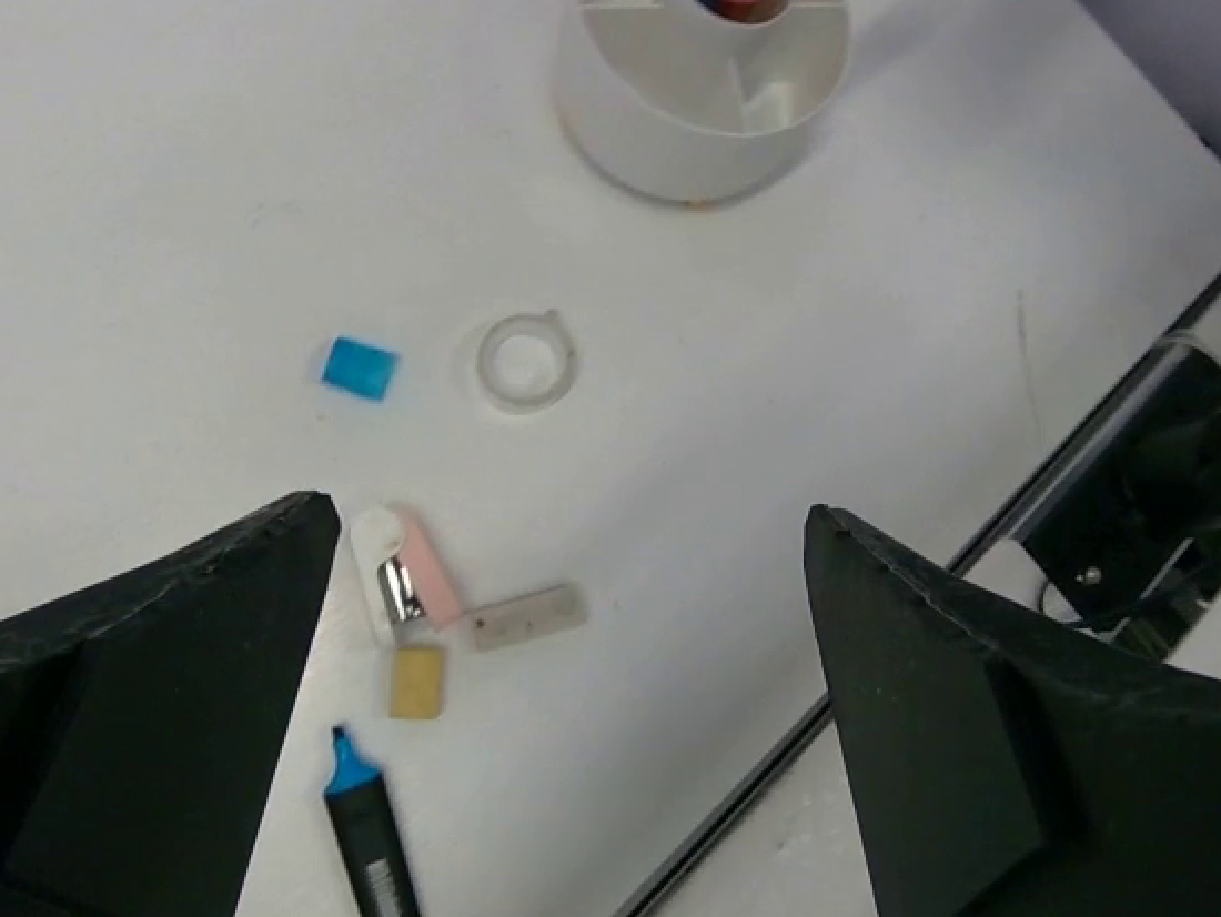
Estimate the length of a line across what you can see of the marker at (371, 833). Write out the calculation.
Actual span ≈ 2.5 cm
Edges: (339, 843), (395, 827)
Span in the image = √((395 − 339)² + (843 − 827)²) = 58 px
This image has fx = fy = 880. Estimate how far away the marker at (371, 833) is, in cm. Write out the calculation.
Depth = focal length × actual span / span in the image = 880 × 2.5 / 58 = 37.9 cm
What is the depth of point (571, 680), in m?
0.439
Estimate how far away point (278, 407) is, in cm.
43.8
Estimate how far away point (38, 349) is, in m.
0.419
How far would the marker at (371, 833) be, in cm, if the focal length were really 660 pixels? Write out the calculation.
Depth = focal length × actual span / span in the image = 660 × 2.5 / 58 = 28.4 cm
